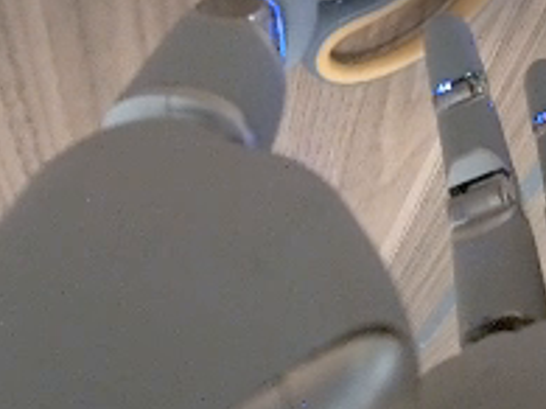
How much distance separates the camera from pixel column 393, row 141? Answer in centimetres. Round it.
Around 26 cm
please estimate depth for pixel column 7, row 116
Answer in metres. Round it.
Around 0.21 m
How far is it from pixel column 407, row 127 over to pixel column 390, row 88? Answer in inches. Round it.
Around 1 in
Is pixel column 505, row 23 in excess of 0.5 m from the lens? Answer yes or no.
No
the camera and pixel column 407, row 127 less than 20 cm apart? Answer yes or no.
No
